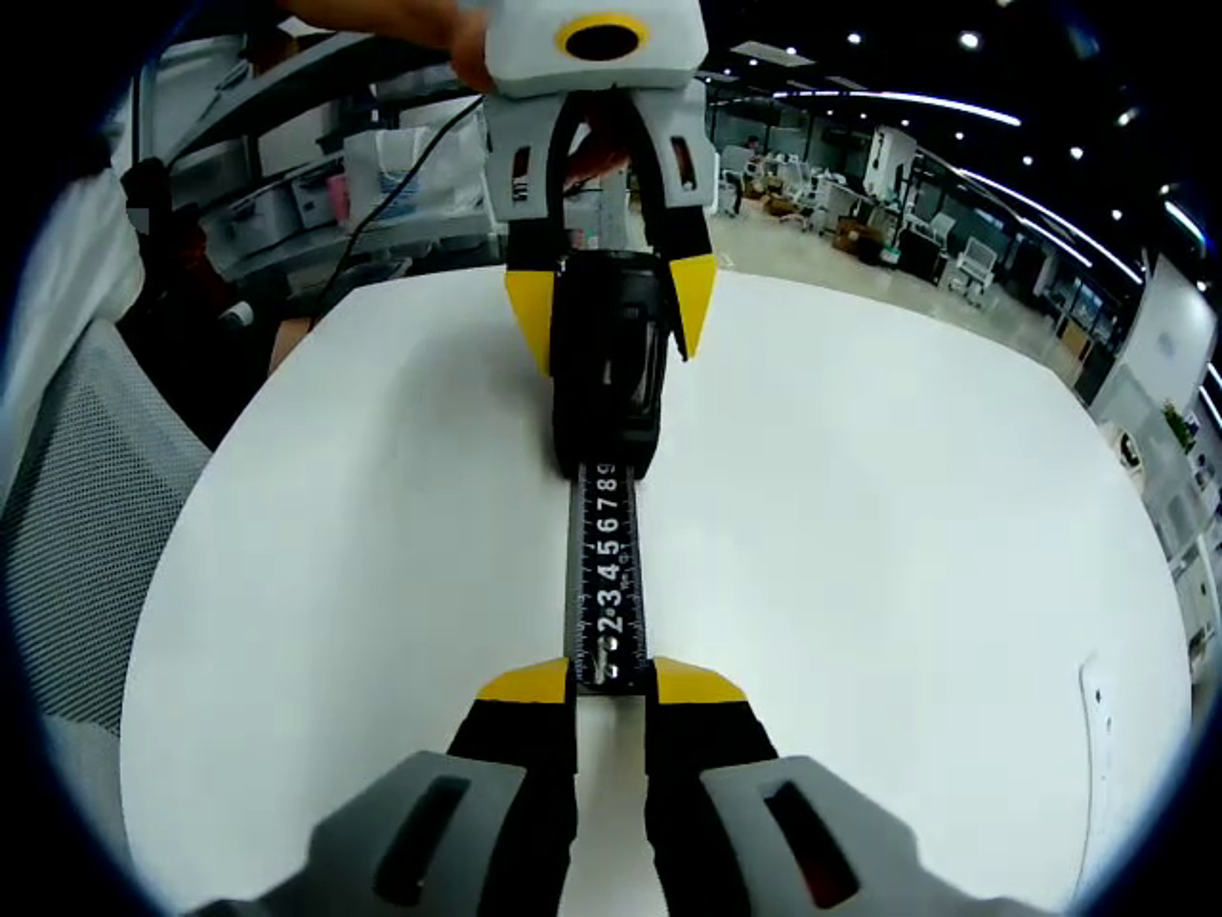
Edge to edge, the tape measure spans 0.9 in.
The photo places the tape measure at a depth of 4.7 in.
